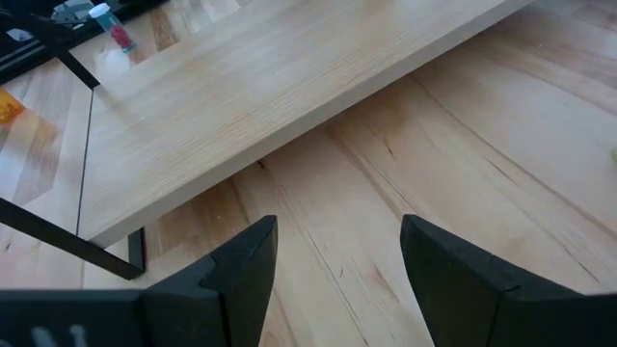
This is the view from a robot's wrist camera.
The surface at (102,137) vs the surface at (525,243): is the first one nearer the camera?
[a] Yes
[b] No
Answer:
b
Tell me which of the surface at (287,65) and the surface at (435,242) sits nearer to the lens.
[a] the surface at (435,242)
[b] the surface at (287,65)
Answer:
a
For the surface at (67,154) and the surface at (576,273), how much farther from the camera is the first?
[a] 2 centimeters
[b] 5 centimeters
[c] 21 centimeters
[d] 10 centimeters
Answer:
c
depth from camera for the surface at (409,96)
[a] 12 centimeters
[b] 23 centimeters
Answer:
b
